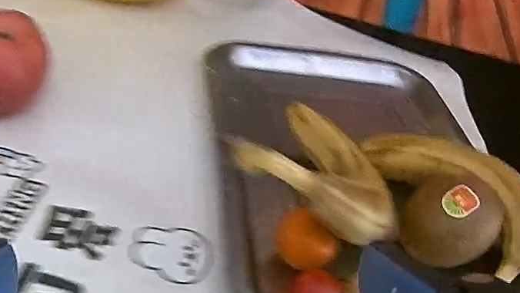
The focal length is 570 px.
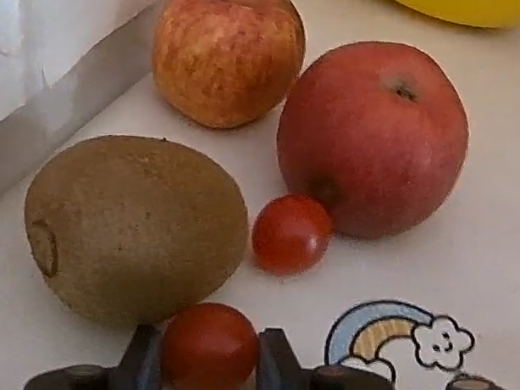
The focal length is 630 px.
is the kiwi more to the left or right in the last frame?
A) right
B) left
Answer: B
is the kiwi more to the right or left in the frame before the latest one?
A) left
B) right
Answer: B
